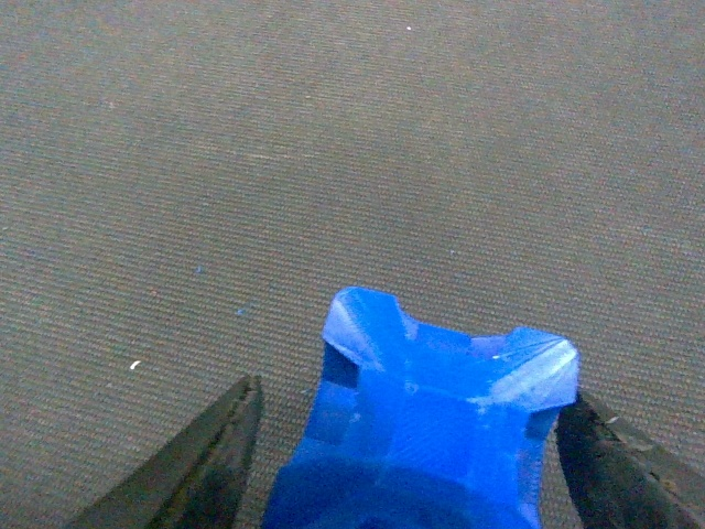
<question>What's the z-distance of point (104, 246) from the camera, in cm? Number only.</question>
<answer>17.5</answer>
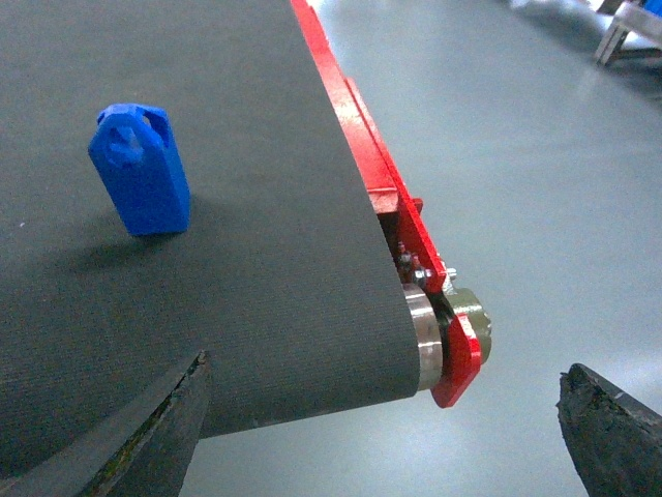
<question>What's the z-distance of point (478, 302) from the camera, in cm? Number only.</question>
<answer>31.3</answer>
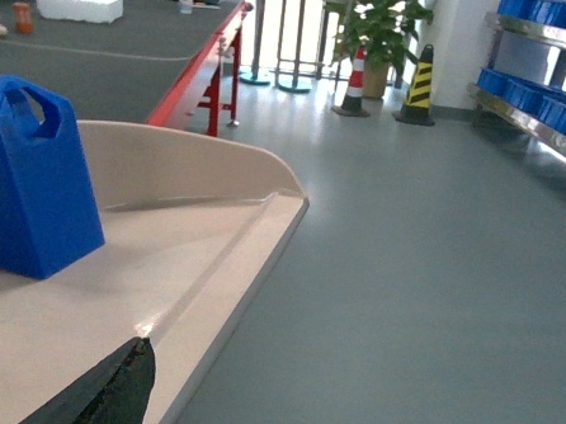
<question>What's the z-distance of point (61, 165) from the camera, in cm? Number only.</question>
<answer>25.5</answer>
